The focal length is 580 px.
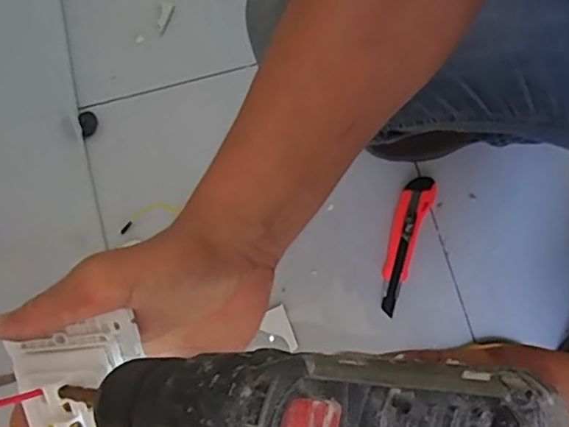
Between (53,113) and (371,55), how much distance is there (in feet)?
1.81

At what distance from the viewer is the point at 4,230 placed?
0.67 meters

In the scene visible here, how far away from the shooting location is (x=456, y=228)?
29.43 inches

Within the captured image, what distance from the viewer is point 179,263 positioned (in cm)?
27.0

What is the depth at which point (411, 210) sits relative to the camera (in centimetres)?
73.6

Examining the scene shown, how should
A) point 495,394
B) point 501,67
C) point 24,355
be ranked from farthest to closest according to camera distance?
point 501,67
point 24,355
point 495,394

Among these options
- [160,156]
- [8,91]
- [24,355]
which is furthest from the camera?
[160,156]

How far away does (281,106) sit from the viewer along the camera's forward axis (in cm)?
29.5

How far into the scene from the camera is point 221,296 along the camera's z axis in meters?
0.29

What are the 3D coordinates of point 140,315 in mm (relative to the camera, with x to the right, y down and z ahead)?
(-68, 48, 273)

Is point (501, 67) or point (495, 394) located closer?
point (495, 394)

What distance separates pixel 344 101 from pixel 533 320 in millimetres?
541

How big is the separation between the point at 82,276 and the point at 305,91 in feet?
0.46

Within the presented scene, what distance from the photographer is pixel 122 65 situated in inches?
30.38

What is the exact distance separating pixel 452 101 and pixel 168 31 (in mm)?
492

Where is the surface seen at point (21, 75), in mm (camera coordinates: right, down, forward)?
(-307, -161, 678)

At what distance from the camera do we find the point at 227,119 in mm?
761

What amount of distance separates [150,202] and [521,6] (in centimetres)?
49.4

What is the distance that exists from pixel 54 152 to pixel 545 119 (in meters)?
0.56

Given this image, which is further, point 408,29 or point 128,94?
point 128,94

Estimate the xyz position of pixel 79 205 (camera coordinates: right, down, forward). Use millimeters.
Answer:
(-254, -10, 721)

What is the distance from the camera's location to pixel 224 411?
17.8 centimetres
